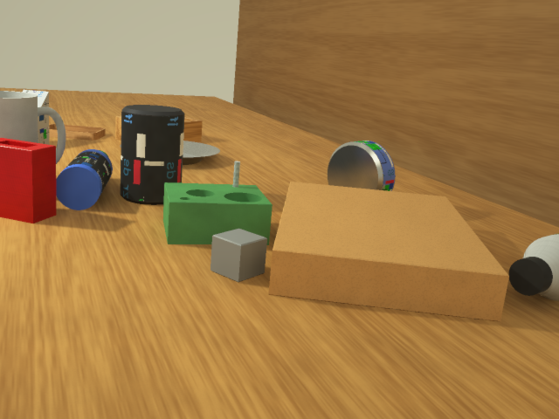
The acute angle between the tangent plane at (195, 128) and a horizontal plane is 90°.
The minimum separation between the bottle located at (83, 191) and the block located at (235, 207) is 0.075 m.
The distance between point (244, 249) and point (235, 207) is 0.095 m.
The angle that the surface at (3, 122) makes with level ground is 90°.
